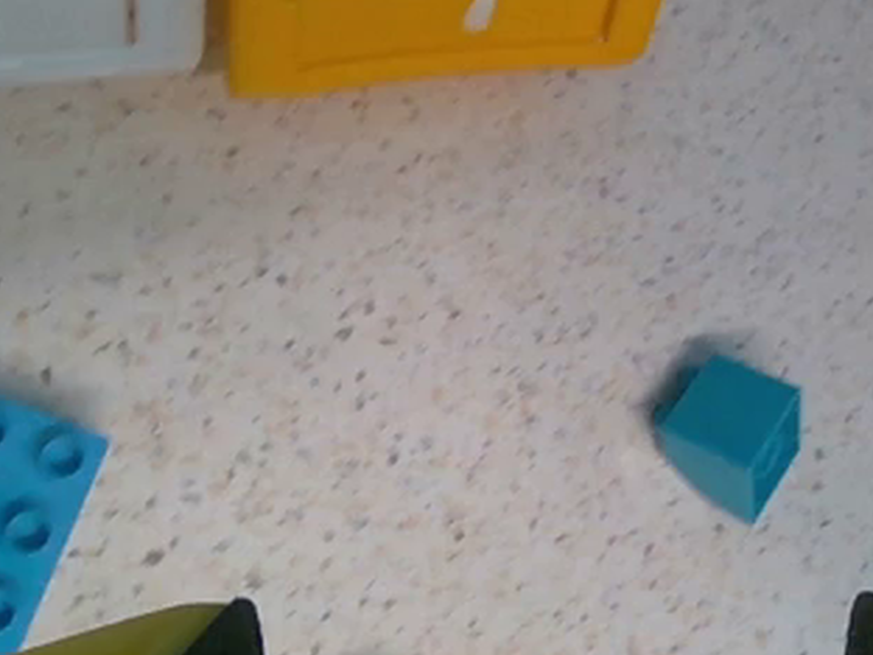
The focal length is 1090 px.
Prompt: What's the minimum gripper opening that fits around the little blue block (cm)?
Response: ~4.3 cm

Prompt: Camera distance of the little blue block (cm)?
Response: ~30.6 cm

